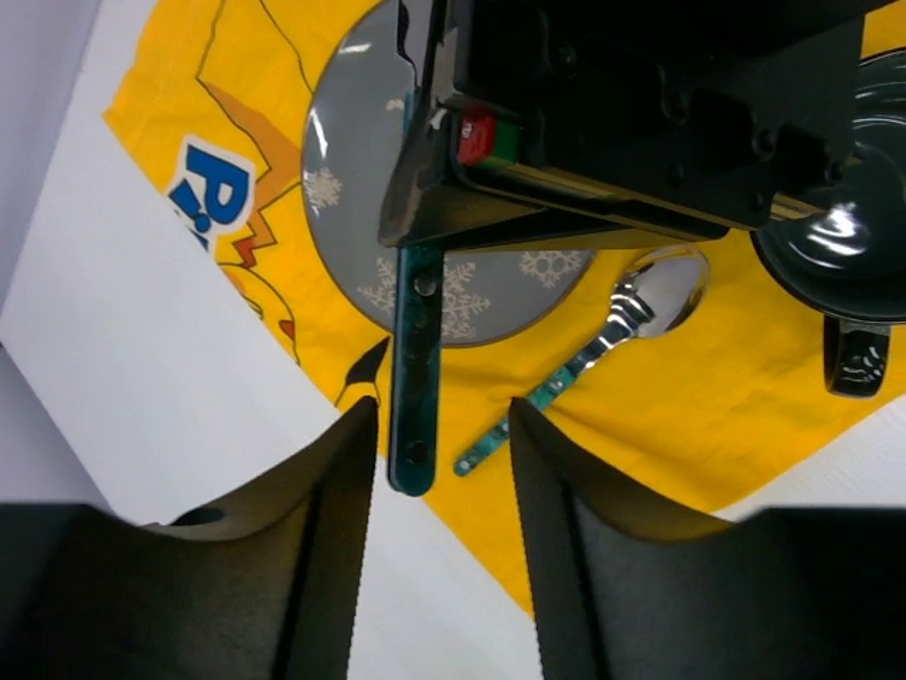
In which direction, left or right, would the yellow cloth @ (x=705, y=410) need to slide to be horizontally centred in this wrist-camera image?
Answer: Left.
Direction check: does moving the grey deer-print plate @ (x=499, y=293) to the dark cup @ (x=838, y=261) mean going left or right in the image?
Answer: Right.
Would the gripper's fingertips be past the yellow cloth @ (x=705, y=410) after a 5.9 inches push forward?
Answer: Yep.
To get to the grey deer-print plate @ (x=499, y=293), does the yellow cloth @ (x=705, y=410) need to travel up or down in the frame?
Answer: Up.
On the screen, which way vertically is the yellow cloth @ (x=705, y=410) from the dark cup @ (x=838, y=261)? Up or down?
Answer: Down.
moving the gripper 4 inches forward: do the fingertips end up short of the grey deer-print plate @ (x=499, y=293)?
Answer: Yep.
